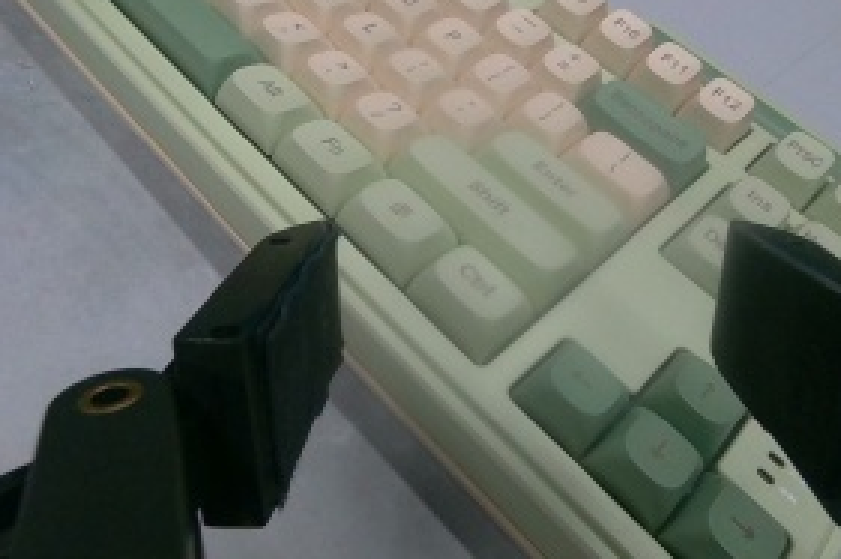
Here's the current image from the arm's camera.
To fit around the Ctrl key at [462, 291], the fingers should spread 2.2 cm.
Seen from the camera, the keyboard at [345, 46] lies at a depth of 17.7 cm.
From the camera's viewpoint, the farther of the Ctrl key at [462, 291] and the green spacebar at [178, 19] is the green spacebar.
